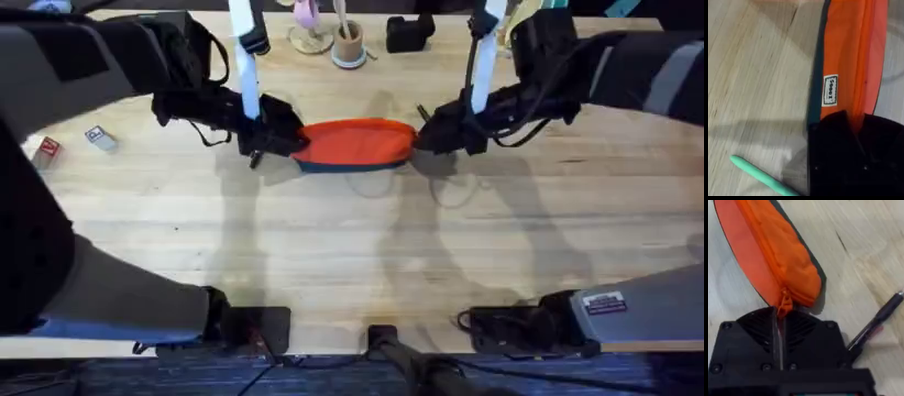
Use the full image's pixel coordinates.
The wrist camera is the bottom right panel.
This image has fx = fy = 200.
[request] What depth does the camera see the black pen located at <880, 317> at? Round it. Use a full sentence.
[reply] In camera coordinates, the black pen located at <880, 317> has a depth of 24 centimetres.
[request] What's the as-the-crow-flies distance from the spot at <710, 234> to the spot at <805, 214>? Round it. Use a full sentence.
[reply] From the spot at <710, 234> to the spot at <805, 214> it is 15 centimetres.
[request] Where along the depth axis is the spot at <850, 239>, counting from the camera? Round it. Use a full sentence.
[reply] The z-distance from the camera to the spot at <850, 239> is 27 centimetres.
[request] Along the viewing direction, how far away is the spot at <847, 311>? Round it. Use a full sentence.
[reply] The spot at <847, 311> lies at roughly 25 centimetres from the camera.
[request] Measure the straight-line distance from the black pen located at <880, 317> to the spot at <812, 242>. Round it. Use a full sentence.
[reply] The actual distance between the black pen located at <880, 317> and the spot at <812, 242> is close to 13 centimetres.
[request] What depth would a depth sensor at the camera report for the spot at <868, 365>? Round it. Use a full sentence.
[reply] The spot at <868, 365> has a depth from the camera of 24 centimetres.
